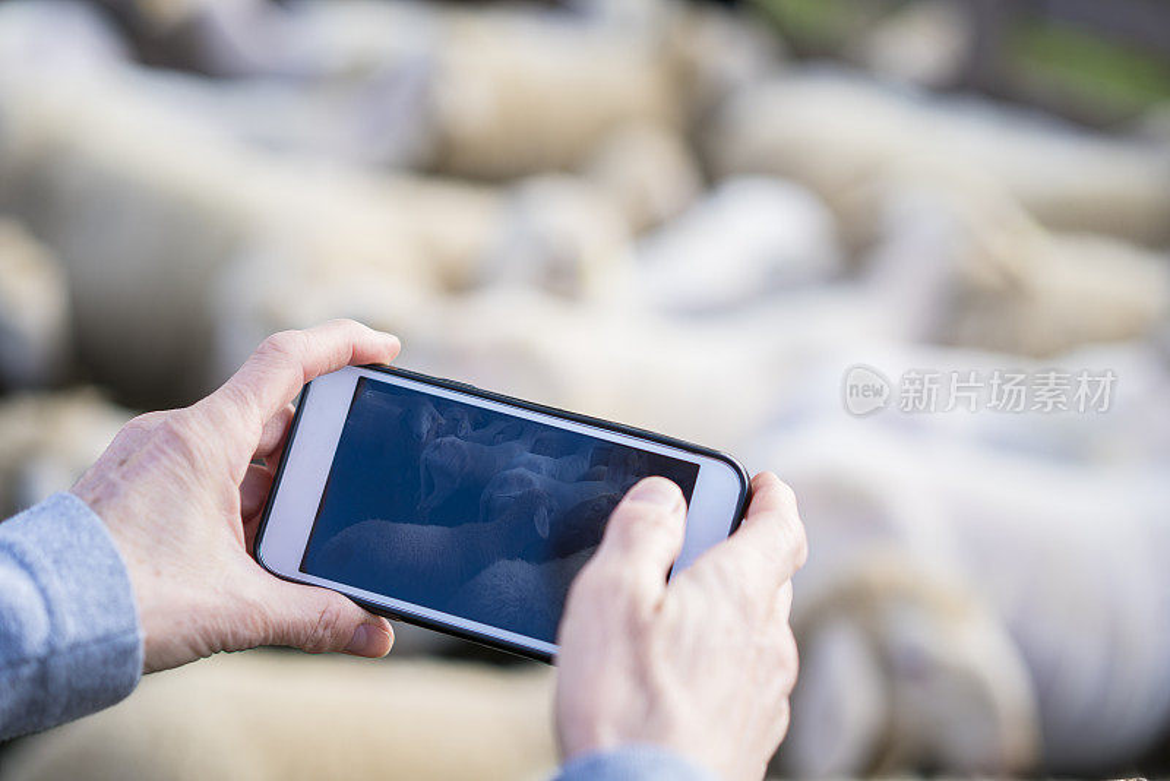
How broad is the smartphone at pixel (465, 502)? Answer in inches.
2.8

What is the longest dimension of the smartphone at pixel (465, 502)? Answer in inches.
5.3

